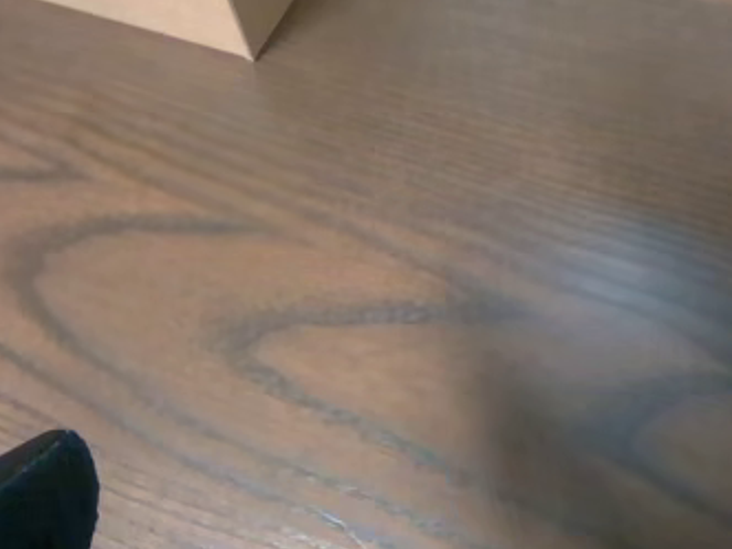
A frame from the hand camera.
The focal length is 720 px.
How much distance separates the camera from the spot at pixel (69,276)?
295mm

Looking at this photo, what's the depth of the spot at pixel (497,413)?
250mm

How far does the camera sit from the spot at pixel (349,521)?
243mm

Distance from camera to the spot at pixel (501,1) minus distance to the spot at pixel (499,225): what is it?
50mm

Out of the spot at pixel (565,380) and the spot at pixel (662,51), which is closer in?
the spot at pixel (565,380)

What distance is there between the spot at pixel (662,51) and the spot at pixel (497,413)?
183mm

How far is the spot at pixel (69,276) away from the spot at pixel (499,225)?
171mm

